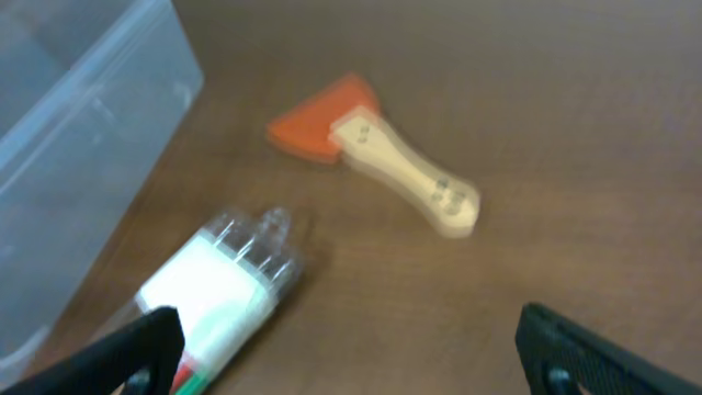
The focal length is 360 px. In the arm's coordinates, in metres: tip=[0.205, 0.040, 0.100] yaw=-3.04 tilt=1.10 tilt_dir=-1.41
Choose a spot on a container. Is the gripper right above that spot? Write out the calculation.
Container: pixel (101, 75)
Where the gripper would land: (374, 390)
Offset right in the image ≈ -0.169 m
Offset up in the image ≈ 0.174 m
Image right, in the arm's axes = (cos(yaw), sin(yaw)) = (cos(-3.04), sin(-3.04)) = (-0.995, -0.101)
Image up, in the arm's axes = (-sin(yaw), cos(yaw)) = (0.101, -0.995)
Move = offset right × image right + offset up × image up = -0.169 × (-0.995, -0.101) + 0.174 × (0.101, -0.995) = (0.186, -0.156) m
Goal = tip + move = (0.205, 0.040) + (0.186, -0.156) = (0.391, -0.116) m
Length of the move = √(0.186² + (-0.156)²) = 0.243 m
Lined up (within 0.02 m)? 0.243 ≥ 0.02, so no
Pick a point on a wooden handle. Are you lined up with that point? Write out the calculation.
Wooden handle: pixel (378, 155)
Where the gripper would land: (374, 390)
Offset right in the image ≈ 0.009 m
Offset up in the image ≈ 0.147 m
Image right, in the arm's axes = (cos(yaw), sin(yaw)) = (cos(-3.04), sin(-3.04)) = (-0.995, -0.101)
Image up, in the arm's axes = (-sin(yaw), cos(yaw)) = (0.101, -0.995)
Move = offset right × image right + offset up × image up = 0.009 × (-0.995, -0.101) + 0.147 × (0.101, -0.995) = (0.006, -0.147) m
Goal = tip + move = (0.205, 0.040) + (0.006, -0.147) = (0.211, -0.107) m
Length of the move = √(0.006² + (-0.147)²) = 0.147 m
Lined up (within 0.02 m)? 0.147 ≥ 0.02, so no
